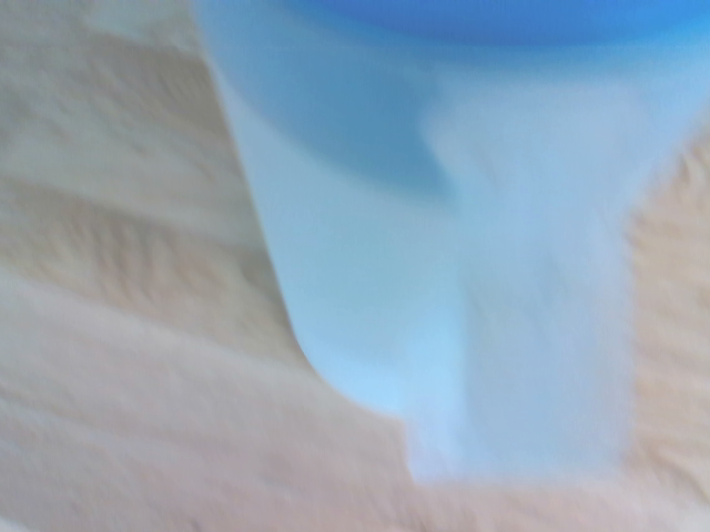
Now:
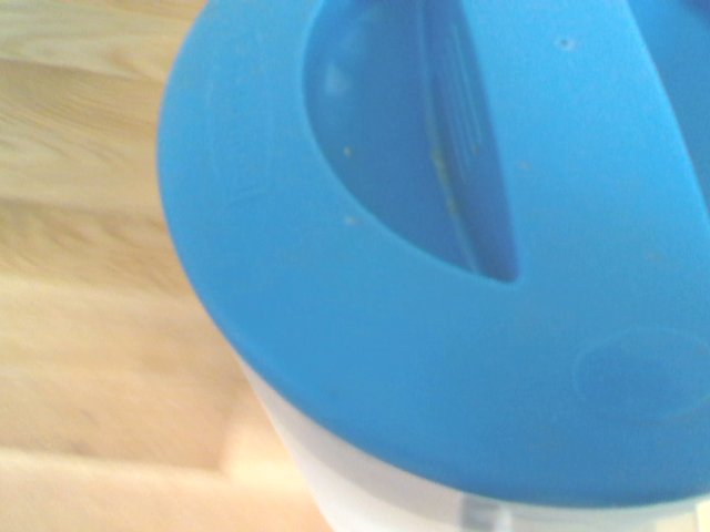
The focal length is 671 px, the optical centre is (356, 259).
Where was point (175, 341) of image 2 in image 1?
[306, 433]
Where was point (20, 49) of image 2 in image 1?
[179, 44]
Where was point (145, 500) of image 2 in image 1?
out of view
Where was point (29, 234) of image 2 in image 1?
[154, 264]
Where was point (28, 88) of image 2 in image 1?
[181, 90]
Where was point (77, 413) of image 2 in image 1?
[172, 507]
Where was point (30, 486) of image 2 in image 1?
out of view
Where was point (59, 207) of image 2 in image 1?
[193, 237]
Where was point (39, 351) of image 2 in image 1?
[141, 415]
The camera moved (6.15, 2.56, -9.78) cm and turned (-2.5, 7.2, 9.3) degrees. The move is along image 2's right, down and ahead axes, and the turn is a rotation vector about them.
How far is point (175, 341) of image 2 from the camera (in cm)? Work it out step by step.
Same point in image 1: (306, 433)
Lens distortion: small
With the camera's turn undone = (306, 433) rotated by (2.5, -7.2, -9.3) degrees = (248, 417)
Parallax in y = 417 - 341 = 76 px
Pixels from centre = 417 - 259 = 158 px
Depth = (focal length * move down - pixels from centre * move ahead) / parallax = (671 * 2.56 - 158 * (-9.78)) / 76 = (1717.76 - (-1545.24)) / 76 = 3263 / 76 = 42.9 cm
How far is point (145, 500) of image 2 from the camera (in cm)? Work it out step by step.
Same point in image 1: out of view, so can't triangulate
Depth ≈ 39.5 cm
